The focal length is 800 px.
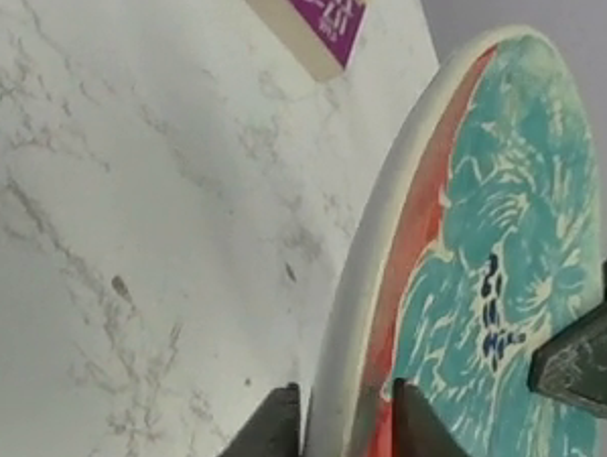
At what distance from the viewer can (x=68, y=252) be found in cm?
38.4

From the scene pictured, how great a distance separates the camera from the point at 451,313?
0.645 ft

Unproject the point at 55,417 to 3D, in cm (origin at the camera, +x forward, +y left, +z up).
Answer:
(35.8, 11.1, -8.5)

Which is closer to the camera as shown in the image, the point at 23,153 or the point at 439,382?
the point at 439,382

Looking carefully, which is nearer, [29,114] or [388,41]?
[29,114]

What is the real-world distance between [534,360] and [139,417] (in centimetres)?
21.5

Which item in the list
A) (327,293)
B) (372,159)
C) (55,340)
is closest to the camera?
(55,340)

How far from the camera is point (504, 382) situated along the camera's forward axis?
236 mm

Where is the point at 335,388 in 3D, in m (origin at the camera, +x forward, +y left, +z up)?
(0.118, -0.005, -0.024)

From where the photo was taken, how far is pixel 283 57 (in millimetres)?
543

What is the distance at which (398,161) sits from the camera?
0.14 metres

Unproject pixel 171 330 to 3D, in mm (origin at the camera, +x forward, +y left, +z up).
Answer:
(419, 69, -54)

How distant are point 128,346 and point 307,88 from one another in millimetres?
240

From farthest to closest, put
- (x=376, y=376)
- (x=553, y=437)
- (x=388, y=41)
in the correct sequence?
(x=388, y=41) > (x=553, y=437) > (x=376, y=376)

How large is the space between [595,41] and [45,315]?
53.9 centimetres

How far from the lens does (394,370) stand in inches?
6.48

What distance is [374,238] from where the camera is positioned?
0.432 ft

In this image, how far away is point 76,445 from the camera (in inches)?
14.22

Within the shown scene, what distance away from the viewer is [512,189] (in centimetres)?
21.6

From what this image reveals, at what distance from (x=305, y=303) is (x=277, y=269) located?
3.1 centimetres

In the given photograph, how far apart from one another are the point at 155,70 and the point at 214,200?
0.08 m

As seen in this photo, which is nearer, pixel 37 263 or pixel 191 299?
pixel 37 263

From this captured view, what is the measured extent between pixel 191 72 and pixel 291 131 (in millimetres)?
85
